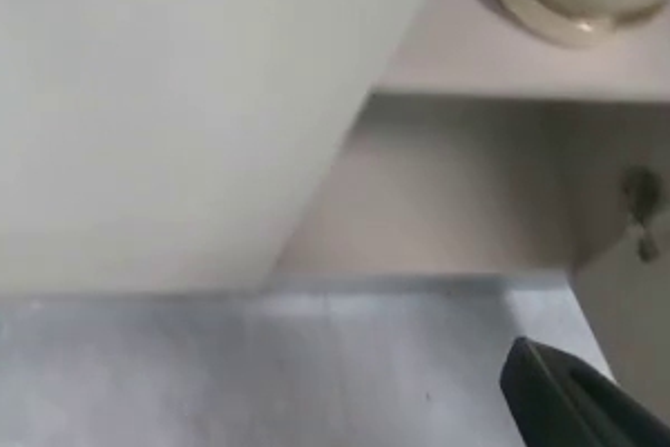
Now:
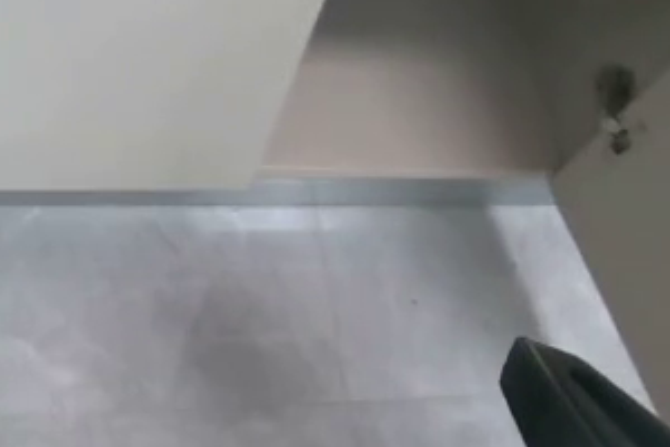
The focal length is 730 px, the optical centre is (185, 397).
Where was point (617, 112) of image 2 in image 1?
[644, 218]
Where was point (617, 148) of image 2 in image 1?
[644, 256]
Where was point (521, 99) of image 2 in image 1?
[540, 191]
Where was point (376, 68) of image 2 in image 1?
[391, 159]
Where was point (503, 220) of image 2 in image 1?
[519, 304]
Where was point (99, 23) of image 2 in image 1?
[110, 149]
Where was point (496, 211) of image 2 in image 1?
[512, 296]
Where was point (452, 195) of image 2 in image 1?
[467, 284]
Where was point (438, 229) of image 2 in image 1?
[453, 318]
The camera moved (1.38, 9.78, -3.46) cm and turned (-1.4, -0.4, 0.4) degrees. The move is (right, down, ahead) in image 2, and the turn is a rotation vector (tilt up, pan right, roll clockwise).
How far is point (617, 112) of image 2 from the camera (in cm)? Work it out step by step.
Same point in image 1: (644, 218)
Lens distortion: small
Without the rotation = (644, 218) rotated by (1.4, 0.4, -0.4) degrees = (653, 195)
Shift in y = 195 - 112 = 83 px
Pixels from centre = 195 - 397 = -202 px
Depth = (focal length · move down - pixels from centre · move ahead) / shift = (730 · 9.78 - (-202) · (-3.46)) / 83 = (7139.4 - 698.92) / 83 = 6440.48 / 83 = 77.6 cm
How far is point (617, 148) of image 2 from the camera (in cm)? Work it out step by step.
Same point in image 1: (644, 256)
Lens distortion: small
Without the rotation = (644, 256) rotated by (1.4, 0.4, -0.4) degrees = (652, 233)
Shift in y = 233 - 148 = 85 px
Pixels from centre = 233 - 397 = -164 px
Depth = (focal length · move down - pixels from centre · move ahead) / shift = (730 · 9.78 - (-164) · (-3.46)) / 85 = (7139.4 - 567.44) / 85 = 6571.96 / 85 = 77.3 cm
